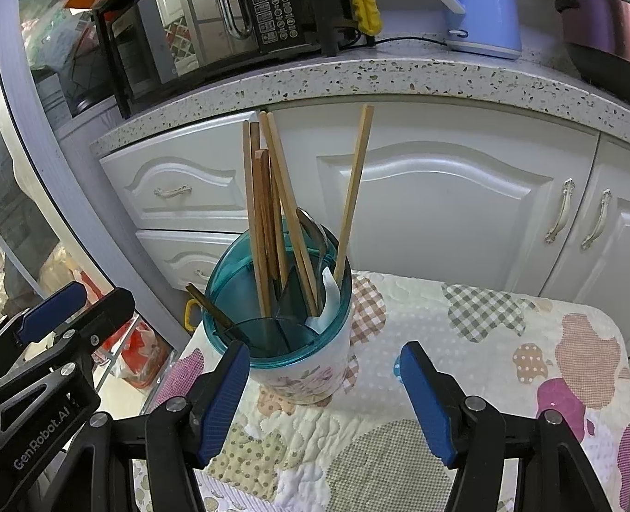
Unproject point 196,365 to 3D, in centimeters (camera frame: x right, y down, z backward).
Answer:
(-14.7, 13.2, -31.1)

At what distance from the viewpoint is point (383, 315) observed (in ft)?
1.045

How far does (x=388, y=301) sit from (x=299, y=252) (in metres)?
0.146

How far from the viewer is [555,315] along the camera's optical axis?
0.841 feet

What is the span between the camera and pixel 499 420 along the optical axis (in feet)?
0.193

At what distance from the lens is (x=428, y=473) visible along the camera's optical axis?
182 mm

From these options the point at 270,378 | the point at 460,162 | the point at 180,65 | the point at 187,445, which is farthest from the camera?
the point at 180,65

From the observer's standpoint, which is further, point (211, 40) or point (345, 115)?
point (211, 40)

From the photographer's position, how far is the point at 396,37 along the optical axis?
497 millimetres

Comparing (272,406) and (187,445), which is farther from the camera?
(272,406)

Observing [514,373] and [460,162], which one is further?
[460,162]

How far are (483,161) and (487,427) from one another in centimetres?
32.9

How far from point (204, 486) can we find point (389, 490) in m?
0.180

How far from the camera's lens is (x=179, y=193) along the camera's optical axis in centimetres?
47.2

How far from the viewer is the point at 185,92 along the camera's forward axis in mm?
466

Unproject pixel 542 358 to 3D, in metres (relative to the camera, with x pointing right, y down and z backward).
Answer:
(0.254, 0.110, -0.227)

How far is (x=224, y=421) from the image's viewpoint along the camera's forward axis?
0.079m

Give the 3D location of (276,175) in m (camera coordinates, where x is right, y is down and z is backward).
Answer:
(-0.031, -0.064, -0.220)

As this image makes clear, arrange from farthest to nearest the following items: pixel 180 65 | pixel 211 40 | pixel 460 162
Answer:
1. pixel 180 65
2. pixel 211 40
3. pixel 460 162

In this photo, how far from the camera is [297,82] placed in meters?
0.285

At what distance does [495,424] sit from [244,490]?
9.87 inches

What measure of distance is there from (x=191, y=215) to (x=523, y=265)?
0.602m
